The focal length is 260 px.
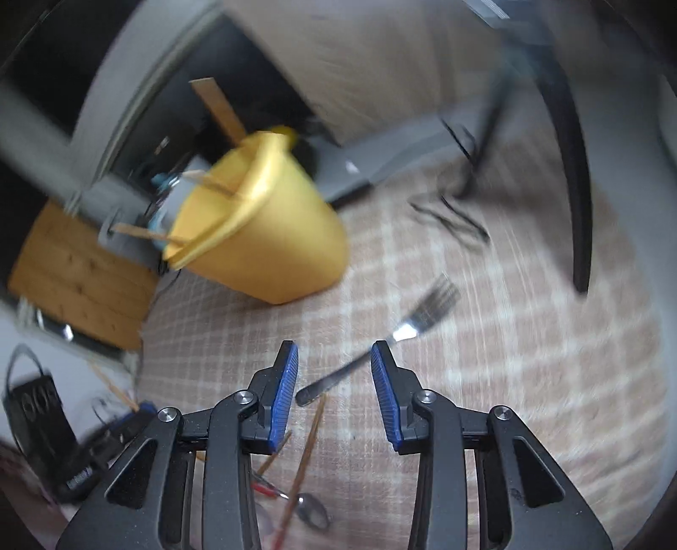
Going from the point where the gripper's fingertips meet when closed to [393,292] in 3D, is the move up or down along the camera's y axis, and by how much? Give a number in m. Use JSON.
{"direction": "up", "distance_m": 0.027}

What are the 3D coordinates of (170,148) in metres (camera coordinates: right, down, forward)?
(-0.401, -0.325, 0.485)

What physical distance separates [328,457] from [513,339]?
17.9cm

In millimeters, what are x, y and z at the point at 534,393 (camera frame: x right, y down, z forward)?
(139, 77, 128)

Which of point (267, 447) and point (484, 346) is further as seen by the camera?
point (484, 346)

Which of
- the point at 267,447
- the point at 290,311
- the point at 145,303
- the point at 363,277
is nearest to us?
the point at 267,447

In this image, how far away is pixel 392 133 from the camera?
0.329 m

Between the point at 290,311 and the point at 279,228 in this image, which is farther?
the point at 290,311

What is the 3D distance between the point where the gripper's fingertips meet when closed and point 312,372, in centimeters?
12.2

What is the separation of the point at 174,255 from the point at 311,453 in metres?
0.214

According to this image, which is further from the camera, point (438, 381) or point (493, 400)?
point (438, 381)

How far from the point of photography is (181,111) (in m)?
0.402

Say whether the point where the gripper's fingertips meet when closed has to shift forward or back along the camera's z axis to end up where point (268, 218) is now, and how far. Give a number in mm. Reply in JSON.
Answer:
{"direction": "forward", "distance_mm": 53}

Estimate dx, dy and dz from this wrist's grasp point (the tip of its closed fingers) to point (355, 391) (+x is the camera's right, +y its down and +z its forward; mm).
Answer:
(17, 57, 77)

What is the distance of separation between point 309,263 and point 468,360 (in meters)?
0.157

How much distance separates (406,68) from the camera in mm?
260

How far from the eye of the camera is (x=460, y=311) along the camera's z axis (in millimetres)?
186

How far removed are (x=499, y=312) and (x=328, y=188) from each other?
0.892 feet

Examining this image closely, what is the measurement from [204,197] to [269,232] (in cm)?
13.0

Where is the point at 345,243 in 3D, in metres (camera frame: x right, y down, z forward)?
(0.012, -0.040, 0.274)

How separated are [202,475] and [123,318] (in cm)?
49.2

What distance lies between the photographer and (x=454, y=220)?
22.0 centimetres

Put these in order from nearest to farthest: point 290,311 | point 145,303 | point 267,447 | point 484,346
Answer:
point 267,447 → point 484,346 → point 290,311 → point 145,303

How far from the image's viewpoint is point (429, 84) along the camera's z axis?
27.5cm

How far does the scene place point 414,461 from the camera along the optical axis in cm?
15.3

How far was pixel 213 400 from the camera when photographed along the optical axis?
0.977 ft

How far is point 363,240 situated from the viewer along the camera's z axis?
0.270 meters
